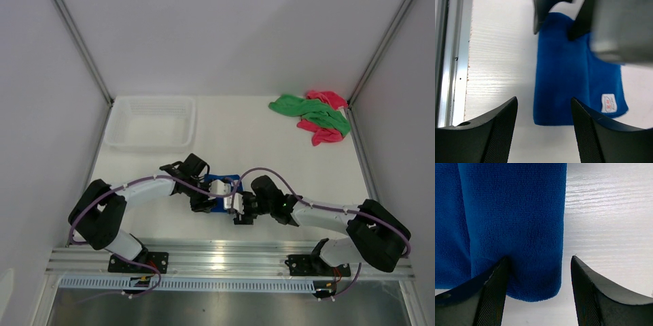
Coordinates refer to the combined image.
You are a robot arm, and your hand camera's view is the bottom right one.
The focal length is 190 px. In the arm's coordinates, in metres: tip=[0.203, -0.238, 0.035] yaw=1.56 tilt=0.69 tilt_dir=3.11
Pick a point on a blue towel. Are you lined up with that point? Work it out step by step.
Blue towel: at (515, 193)
Spot straight below the gripper: (540, 258)
Error right in the image ≈ -0.017 m
Error up in the image ≈ 0.049 m
Image right, in the arm's axes = (cos(yaw), sin(yaw)) = (cos(1.56), sin(1.56)) = (0.011, 1.000)
Image up, in the arm's axes = (-sin(yaw), cos(yaw)) = (-1.000, 0.011)
Move = error right * image right + error up * image up = -0.017 * (0.011, 1.000) + 0.049 * (-1.000, 0.011) = (-0.049, -0.016) m
Target = tip + move = (0.203, -0.238) + (-0.049, -0.016) = (0.154, -0.254) m
Distance to move = sqrt((-0.049)^2 + (-0.016)^2) = 0.052 m
Lined up (within 0.02 m)? 0.052 >= 0.02, so no
